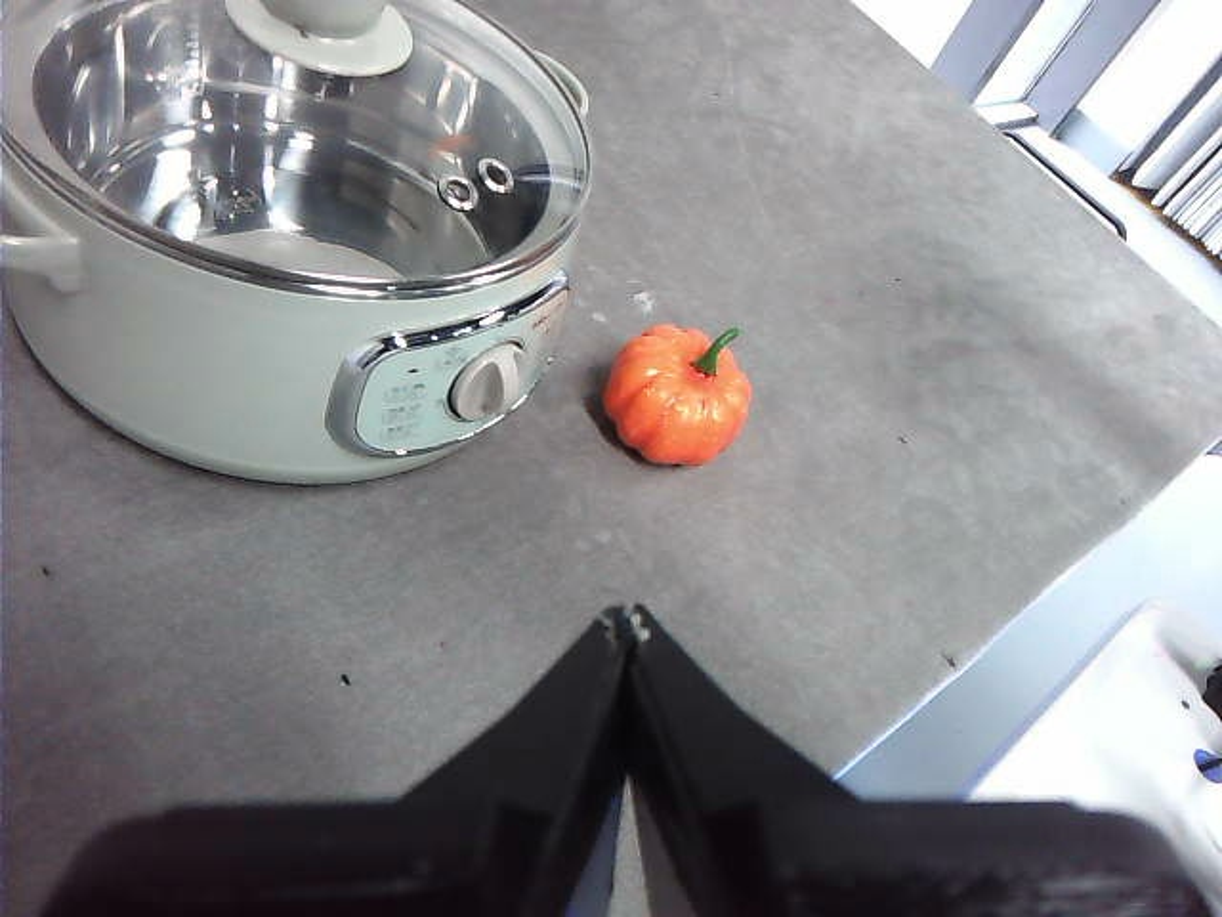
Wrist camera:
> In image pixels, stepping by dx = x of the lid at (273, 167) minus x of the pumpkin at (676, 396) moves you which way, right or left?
left
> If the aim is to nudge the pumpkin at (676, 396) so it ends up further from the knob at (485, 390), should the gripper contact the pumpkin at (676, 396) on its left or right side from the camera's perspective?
left
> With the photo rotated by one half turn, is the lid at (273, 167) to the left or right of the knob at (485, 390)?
right
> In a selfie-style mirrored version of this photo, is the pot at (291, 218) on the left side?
no
